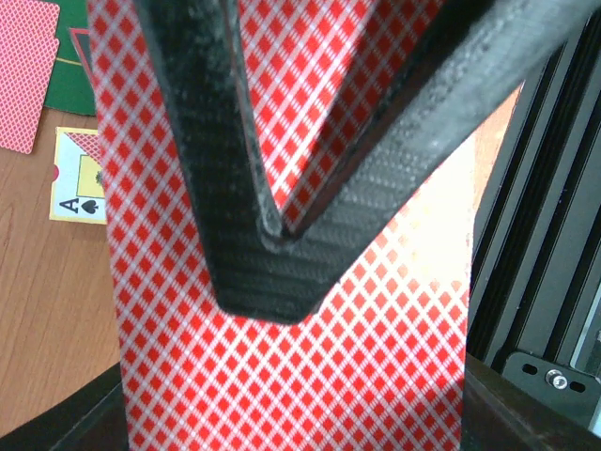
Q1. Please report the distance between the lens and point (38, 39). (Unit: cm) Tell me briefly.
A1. Somewhere near 26.8 cm.

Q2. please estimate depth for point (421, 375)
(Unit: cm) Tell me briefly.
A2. About 6.8 cm from the camera.

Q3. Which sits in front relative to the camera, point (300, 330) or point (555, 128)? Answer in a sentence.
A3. Point (300, 330) is in front.

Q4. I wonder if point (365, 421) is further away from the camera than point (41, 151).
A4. no

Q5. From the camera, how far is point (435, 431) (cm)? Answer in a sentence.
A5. It's 5.1 cm away.

